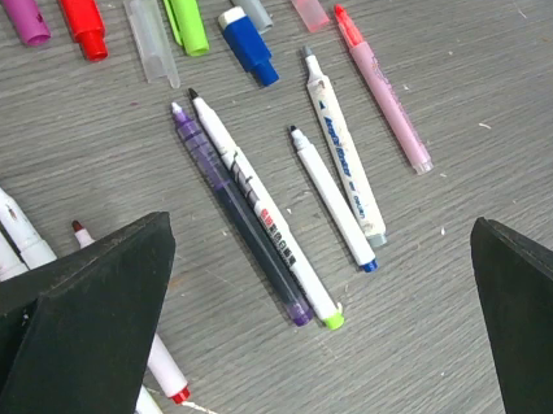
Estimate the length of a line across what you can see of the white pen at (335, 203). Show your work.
Physical span ≈ 8.3 cm
Edges: (293, 126), (372, 270)
Apparent span = √((372 - 293)² + (270 - 126)²) = 164 px
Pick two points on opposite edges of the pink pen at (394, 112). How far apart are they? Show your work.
Physical span ≈ 10.5 cm
Edges: (335, 5), (427, 171)
Apparent span = √((427 - 335)² + (171 - 5)²) = 190 px
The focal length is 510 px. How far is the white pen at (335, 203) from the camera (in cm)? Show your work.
Depth = focal length × physical span / apparent span = 510 × 8.3 / 164 = 25.8 cm
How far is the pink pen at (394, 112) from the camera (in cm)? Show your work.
Depth = focal length × physical span / apparent span = 510 × 10.5 / 190 = 28.2 cm
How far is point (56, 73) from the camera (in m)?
0.219
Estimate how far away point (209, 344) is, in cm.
22.8
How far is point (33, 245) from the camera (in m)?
0.198
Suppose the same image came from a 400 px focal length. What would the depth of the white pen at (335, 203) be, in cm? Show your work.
Depth = focal length × physical span / apparent span = 400 × 8.3 / 164 = 20.2 cm
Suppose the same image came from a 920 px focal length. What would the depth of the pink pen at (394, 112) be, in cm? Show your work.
Depth = focal length × physical span / apparent span = 920 × 10.5 / 190 = 50.8 cm
